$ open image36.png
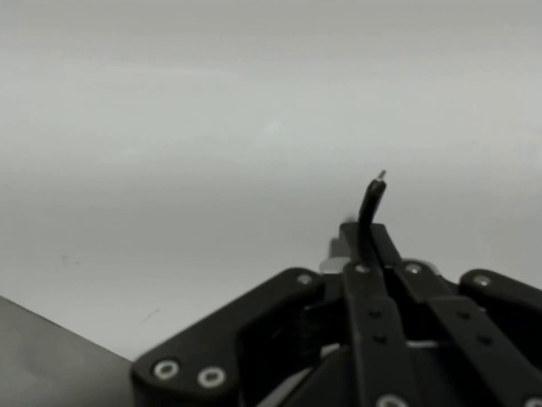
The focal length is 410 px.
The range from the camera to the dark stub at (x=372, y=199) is 15.6 cm.
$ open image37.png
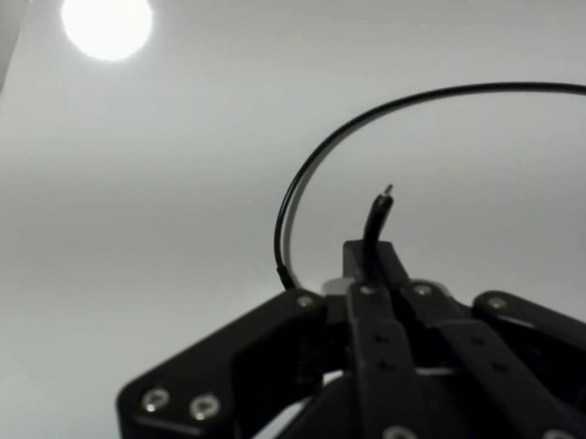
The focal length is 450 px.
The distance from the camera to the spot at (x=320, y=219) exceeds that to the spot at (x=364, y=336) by 16.8 cm.
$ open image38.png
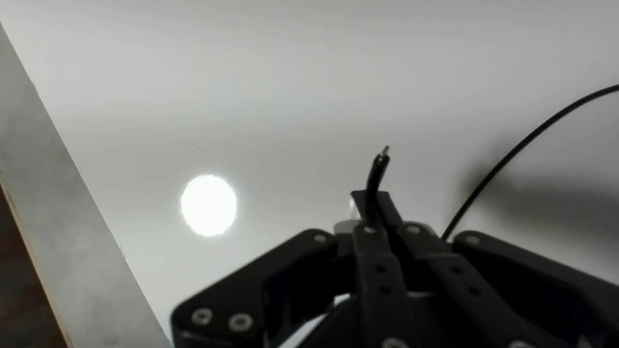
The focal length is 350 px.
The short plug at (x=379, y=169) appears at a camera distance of 15.7 cm.
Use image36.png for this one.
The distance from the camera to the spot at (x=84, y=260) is 16.0 cm.
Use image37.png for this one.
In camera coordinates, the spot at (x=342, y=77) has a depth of 26.6 cm.
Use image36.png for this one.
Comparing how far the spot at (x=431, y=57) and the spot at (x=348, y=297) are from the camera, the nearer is the spot at (x=348, y=297).
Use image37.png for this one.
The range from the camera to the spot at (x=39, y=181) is 26.2 cm.
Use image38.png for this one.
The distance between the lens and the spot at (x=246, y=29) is 30.4 cm.
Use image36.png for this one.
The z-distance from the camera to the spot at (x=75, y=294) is 16.2 cm.
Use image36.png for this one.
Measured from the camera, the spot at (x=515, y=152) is 20.7 cm away.
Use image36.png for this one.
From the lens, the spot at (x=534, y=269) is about 23.3 cm away.
